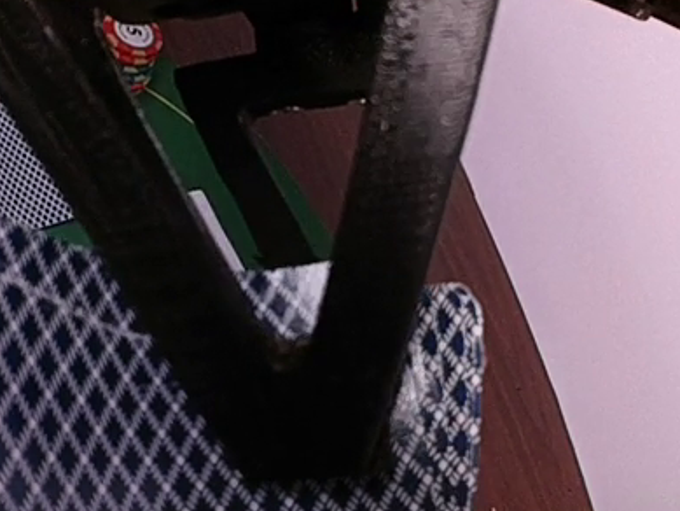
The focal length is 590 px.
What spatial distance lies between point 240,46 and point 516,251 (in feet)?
1.07

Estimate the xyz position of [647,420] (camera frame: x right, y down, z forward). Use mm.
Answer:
(297, 153, 502)

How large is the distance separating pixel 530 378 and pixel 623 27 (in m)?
0.33

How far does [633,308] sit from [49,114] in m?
0.55

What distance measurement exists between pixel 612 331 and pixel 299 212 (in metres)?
0.32

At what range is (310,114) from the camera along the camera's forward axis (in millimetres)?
463

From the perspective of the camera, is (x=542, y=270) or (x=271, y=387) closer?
(x=271, y=387)

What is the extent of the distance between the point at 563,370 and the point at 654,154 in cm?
22.3

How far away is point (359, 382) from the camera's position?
2.36 inches

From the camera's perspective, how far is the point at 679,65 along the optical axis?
1.457 feet

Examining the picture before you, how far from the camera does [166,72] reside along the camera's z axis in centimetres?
37.9

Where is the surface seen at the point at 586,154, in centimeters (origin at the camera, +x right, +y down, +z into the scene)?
(23.0, -9.3, 51.6)

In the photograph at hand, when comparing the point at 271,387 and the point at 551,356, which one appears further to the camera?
the point at 551,356

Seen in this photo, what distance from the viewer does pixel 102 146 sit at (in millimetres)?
53

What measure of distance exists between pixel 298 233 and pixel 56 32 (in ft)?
0.30

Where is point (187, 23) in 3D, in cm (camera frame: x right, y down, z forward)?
(-11.1, -17.5, 41.3)

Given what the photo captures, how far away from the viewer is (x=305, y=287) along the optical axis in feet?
0.25

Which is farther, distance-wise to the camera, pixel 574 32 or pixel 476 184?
pixel 476 184

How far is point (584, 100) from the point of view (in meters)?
0.51

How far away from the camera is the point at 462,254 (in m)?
0.53

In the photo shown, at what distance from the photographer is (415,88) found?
5.2cm
